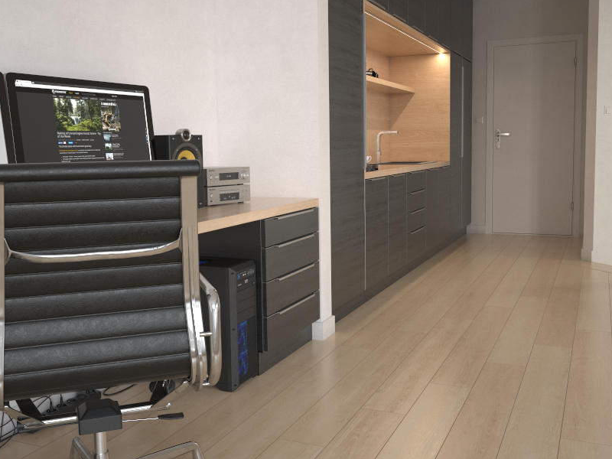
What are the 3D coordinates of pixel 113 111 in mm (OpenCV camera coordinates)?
(-765, -470, 2665)

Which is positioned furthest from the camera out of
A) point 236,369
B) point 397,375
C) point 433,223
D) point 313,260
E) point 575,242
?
point 575,242

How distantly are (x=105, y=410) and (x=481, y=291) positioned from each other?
3447 mm

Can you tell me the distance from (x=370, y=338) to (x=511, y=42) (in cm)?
493

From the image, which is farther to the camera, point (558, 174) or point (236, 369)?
point (558, 174)

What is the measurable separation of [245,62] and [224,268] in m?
1.32

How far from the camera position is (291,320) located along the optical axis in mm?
3245

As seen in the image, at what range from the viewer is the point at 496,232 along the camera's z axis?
767cm

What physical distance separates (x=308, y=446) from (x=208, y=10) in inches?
91.6

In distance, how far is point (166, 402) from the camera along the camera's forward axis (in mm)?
1841

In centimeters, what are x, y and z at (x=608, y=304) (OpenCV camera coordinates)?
(189, 47, 432)

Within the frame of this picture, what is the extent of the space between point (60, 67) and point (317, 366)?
67.5 inches

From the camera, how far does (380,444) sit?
2.34 meters

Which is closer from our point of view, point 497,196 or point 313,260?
point 313,260

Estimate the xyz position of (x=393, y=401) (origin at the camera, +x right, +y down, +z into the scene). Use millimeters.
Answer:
(348, 683, 2735)

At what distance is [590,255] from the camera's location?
19.1 feet

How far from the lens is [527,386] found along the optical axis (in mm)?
2885

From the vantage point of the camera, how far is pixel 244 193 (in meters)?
3.26

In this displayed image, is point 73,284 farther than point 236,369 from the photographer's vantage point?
No

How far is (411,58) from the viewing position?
657 centimetres

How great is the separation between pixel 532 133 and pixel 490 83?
72 cm

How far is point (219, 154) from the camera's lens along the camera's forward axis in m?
3.71

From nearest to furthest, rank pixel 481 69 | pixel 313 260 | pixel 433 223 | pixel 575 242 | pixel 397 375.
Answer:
pixel 397 375 → pixel 313 260 → pixel 433 223 → pixel 575 242 → pixel 481 69
